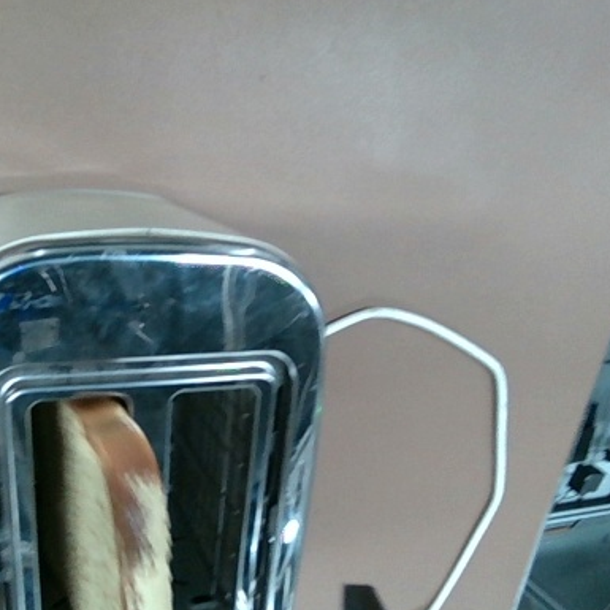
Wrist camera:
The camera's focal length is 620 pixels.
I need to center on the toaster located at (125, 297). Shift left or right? left
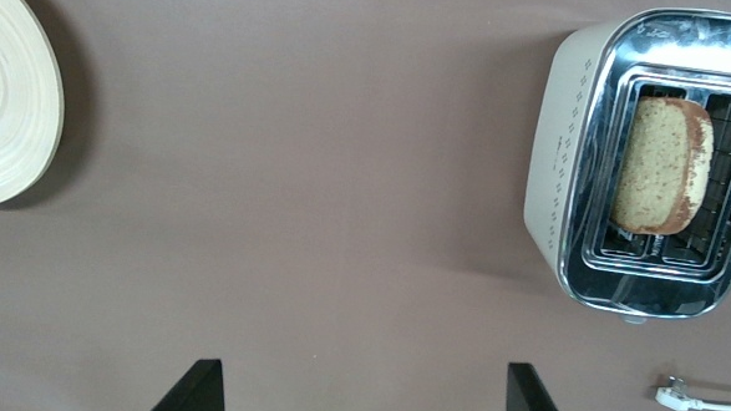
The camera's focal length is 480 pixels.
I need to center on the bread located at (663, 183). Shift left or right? right
